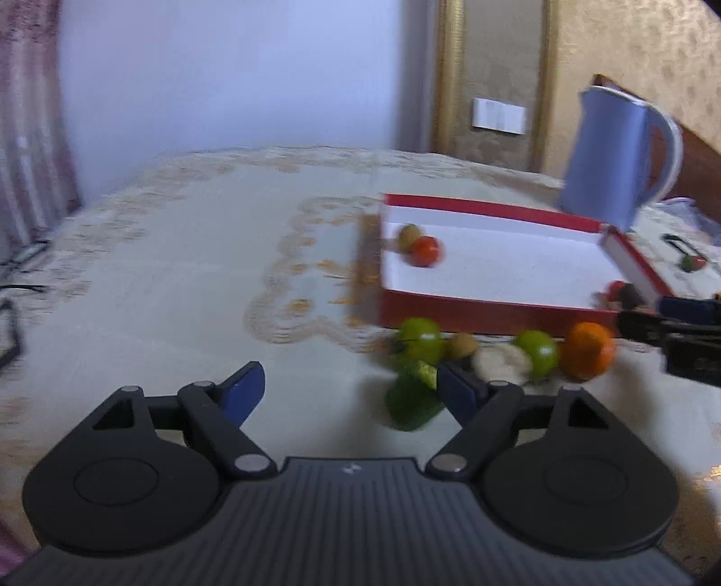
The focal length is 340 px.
Depth estimate for the spot at 607,416, please.
=> 6.5 cm
Which one's nearer, the green chunk seen at 408,403 or the red-rimmed white tray seen at 486,307?
=> The green chunk
I want to know how far the spot at 301,402 is from the camera.
=> 18.5 cm
The red tomato seen at 424,251 further away than the spot at 127,318? Write 1 for yes and 0 for no.
=> 1
The spot at 367,226 — depth?
=> 36.9 cm
whats closer to the camera the spot at 429,429 or the spot at 352,209
=> The spot at 429,429
Given 50 cm, is the spot at 417,261 nearer the camera than that? Write 1 for yes and 0 for no.
=> 1
